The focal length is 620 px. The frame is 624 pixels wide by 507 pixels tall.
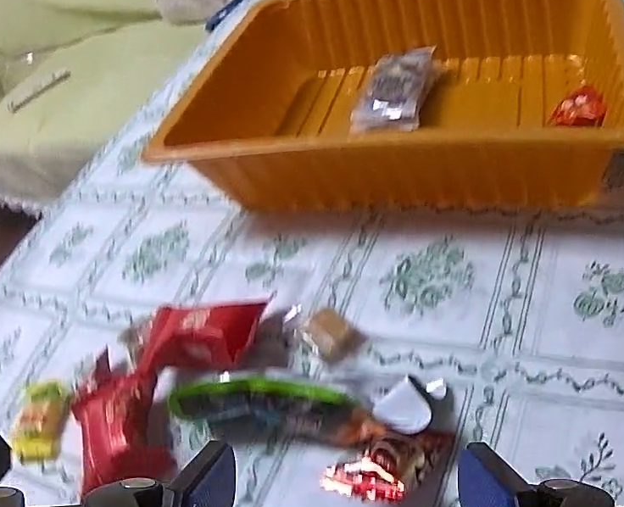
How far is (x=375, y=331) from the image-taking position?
0.979 ft

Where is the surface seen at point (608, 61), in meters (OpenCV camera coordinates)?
(0.166, -0.112, 0.321)

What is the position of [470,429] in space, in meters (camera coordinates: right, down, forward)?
(0.064, 0.071, 0.246)

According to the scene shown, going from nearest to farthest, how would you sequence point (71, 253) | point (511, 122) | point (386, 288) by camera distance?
point (386, 288)
point (511, 122)
point (71, 253)

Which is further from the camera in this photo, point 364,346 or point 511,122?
point 511,122

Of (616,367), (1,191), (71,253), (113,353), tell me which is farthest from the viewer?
(1,191)

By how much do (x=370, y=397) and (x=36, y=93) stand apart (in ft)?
5.997

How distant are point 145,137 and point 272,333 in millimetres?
263

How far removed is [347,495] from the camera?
0.793 ft

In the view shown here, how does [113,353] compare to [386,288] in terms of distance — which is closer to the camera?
[386,288]

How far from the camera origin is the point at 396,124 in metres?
0.386

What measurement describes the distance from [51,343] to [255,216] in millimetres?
151

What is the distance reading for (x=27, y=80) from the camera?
76.16 inches

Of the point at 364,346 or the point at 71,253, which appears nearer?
the point at 364,346

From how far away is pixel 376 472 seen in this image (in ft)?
0.722

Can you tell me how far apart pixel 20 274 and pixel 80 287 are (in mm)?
71

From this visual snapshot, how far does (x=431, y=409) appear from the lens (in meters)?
0.241

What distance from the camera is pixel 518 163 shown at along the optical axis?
296 mm

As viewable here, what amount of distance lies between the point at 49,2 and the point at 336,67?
1892 mm

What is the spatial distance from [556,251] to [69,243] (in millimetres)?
329

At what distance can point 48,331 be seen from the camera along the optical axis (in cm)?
37.9

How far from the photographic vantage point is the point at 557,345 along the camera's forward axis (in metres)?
0.261

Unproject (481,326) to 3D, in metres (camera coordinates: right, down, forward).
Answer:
(0.077, 0.033, 0.280)
